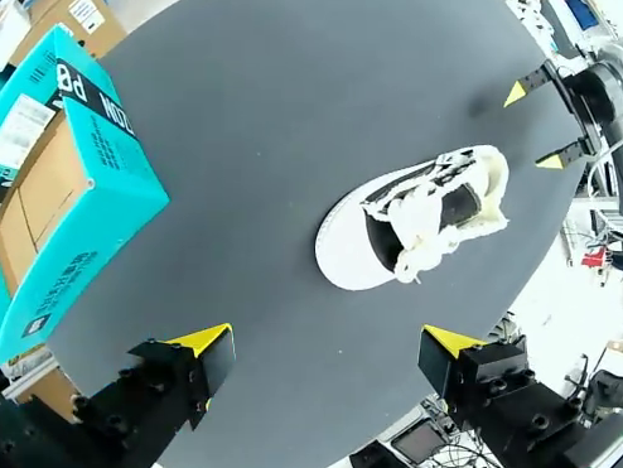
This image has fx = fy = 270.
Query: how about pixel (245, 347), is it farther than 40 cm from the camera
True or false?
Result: false
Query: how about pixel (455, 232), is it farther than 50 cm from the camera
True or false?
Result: false
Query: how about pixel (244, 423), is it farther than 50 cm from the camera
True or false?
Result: false
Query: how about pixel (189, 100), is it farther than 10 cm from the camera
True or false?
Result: true
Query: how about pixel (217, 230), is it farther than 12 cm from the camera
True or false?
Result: true
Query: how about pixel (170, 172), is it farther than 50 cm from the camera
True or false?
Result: false
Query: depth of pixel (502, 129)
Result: 31.9 cm
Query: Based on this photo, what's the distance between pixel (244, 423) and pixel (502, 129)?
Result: 57.5 cm
